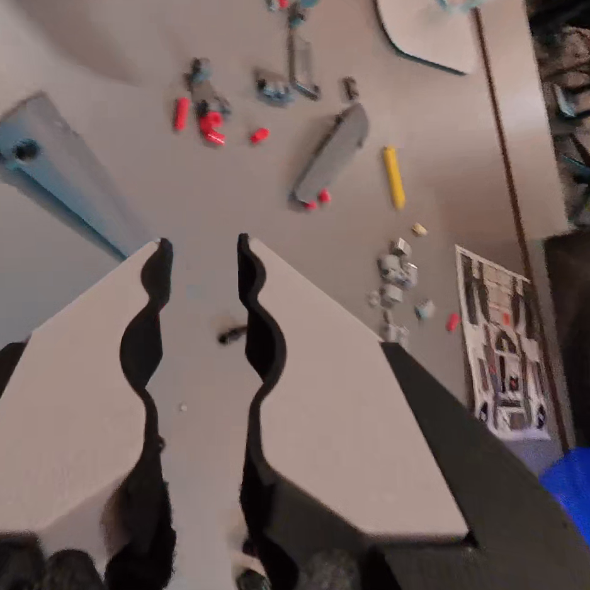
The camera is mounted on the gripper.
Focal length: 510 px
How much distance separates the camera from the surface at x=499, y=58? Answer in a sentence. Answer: That's 576 millimeters.
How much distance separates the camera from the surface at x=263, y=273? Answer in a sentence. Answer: That's 115 millimeters.
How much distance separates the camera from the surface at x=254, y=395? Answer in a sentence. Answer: That's 237 millimeters.
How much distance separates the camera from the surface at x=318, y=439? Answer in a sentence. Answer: That's 77 millimeters.
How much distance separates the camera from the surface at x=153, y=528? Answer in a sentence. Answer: That's 186 millimeters.
